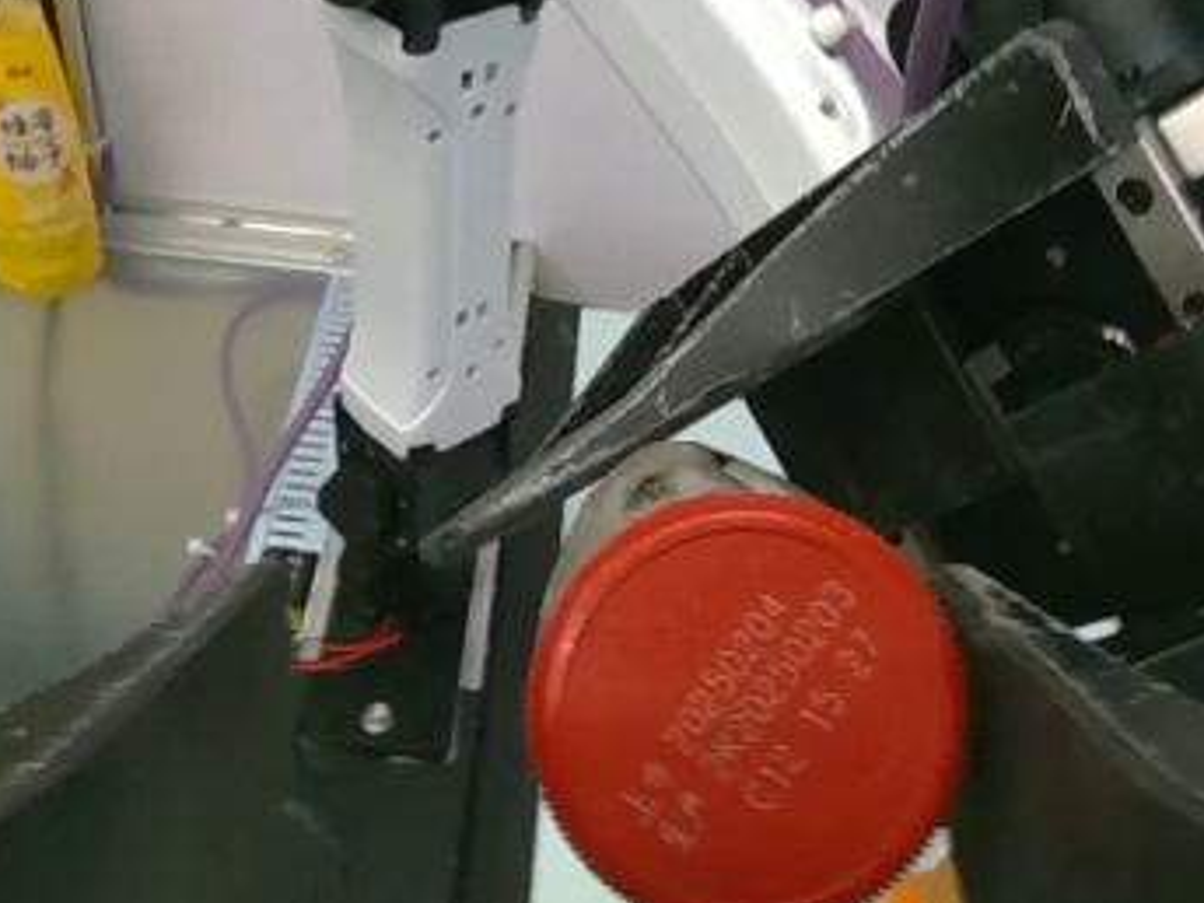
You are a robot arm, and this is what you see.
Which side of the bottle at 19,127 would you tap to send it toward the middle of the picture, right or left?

Left

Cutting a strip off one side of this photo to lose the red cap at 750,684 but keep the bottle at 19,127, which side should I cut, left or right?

Right

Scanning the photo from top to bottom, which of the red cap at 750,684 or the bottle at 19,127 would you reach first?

The bottle

